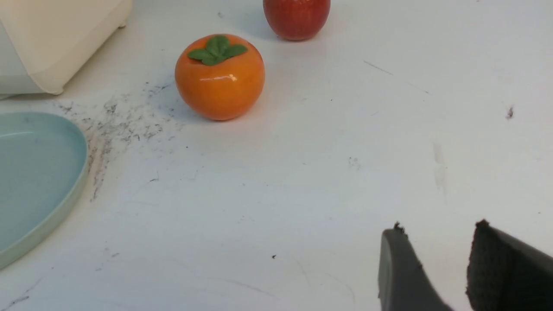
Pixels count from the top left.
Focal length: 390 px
Question: Need the closer of the spot at pixel (x=206, y=219) and the spot at pixel (x=399, y=35) to the camera.
A) the spot at pixel (x=206, y=219) B) the spot at pixel (x=399, y=35)
Answer: A

Question: Need the closer of the spot at pixel (x=221, y=68) and the spot at pixel (x=439, y=236) to the camera.
A) the spot at pixel (x=221, y=68) B) the spot at pixel (x=439, y=236)
Answer: B

Question: Need the closer of the spot at pixel (x=260, y=185) and the spot at pixel (x=450, y=95) to the camera.
A) the spot at pixel (x=260, y=185) B) the spot at pixel (x=450, y=95)
Answer: A

Question: How far into the scene is the spot at pixel (x=205, y=110), counting from the camera?
A) 3 inches B) 14 inches C) 7 inches D) 29 inches
Answer: B

Question: need distance the spot at pixel (x=450, y=95) to the spot at pixel (x=439, y=236)
A) 4 inches B) 7 inches C) 24 inches D) 12 inches
Answer: B

Question: Estimate the real-world distance between the spot at pixel (x=399, y=35) and the spot at pixel (x=205, y=110).
A) 10 inches B) 22 inches
Answer: A

